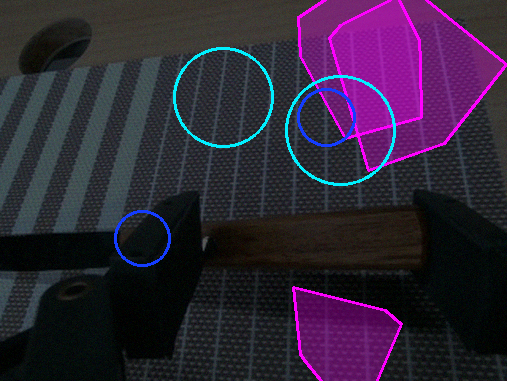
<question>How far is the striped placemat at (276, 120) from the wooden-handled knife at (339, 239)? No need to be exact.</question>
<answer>They're about 0.08 metres apart.</answer>
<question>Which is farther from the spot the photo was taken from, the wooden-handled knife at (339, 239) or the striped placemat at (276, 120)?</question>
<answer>The striped placemat is more distant.</answer>
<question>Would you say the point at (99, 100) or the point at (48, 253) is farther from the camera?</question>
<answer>It would be the point at (99, 100).</answer>
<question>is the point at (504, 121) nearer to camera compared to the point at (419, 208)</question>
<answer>no</answer>
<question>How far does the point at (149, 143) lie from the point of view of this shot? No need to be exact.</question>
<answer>The point at (149, 143) sits about 0.17 metres away.</answer>
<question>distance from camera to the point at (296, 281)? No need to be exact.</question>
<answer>Around 0.12 metres.</answer>
